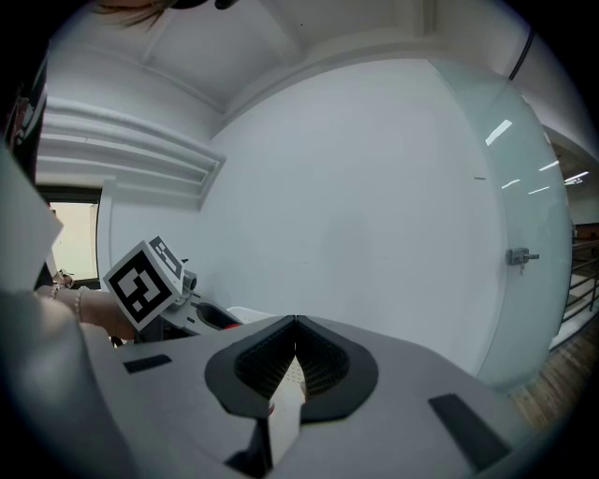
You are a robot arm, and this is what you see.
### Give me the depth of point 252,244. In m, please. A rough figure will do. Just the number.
1.03

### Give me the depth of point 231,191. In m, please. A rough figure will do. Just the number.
1.14

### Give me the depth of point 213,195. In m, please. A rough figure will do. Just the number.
1.26

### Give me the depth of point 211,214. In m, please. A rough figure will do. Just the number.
1.27

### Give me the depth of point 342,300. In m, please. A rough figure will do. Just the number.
0.74

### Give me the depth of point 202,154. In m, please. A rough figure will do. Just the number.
1.02

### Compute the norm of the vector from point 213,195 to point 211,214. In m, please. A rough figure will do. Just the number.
0.19

